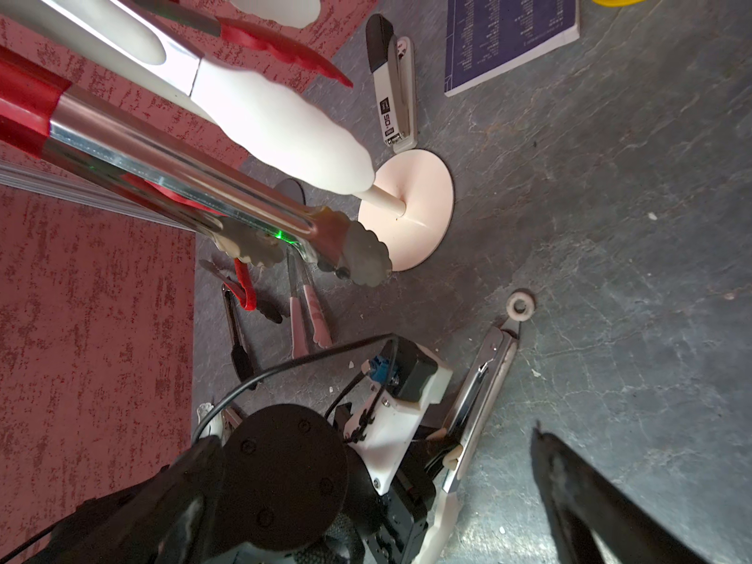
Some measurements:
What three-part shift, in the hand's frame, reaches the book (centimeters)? Right 13 cm / up 15 cm / forward 33 cm.
